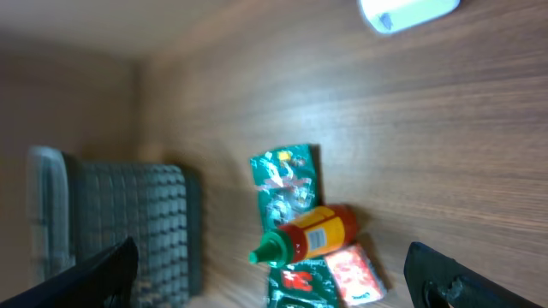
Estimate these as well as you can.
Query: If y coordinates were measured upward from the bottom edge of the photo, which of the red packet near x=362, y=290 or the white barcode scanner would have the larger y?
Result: the white barcode scanner
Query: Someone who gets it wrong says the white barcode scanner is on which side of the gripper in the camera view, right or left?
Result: left
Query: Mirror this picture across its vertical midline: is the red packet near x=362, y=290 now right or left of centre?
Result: left
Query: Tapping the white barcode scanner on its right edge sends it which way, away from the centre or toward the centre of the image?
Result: toward the centre
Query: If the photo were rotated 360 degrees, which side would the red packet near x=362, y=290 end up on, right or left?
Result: right
